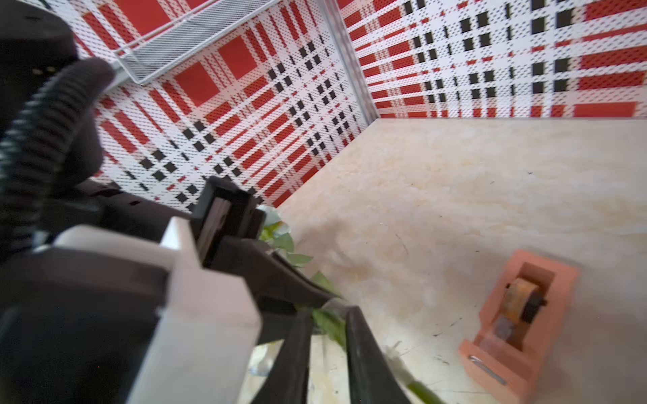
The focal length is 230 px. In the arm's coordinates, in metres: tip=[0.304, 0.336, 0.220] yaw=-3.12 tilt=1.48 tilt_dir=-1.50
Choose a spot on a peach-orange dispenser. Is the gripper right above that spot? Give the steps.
Peach-orange dispenser: at (518, 325)
Spot straight below the gripper: below the picture
Offset right in the picture ≈ 0.105 m
Offset up in the picture ≈ 0.060 m
Picture right, in the arm's axes = (cos(yaw), sin(yaw)) = (cos(-3.12), sin(-3.12)) = (-1.000, -0.022)
Picture up, in the arm's axes = (-sin(yaw), cos(yaw)) = (0.022, -1.000)
Move = offset right × picture right + offset up × picture up = 0.105 × (-1.000, -0.022) + 0.060 × (0.022, -1.000) = (-0.104, -0.062) m
Goal = tip + move = (0.304, 0.336) + (-0.104, -0.062) = (0.200, 0.274) m
Length of the move = √((-0.104)² + (-0.062)²) = 0.121 m
Lined up (within 0.02 m)? 0.121 ≥ 0.02, so no
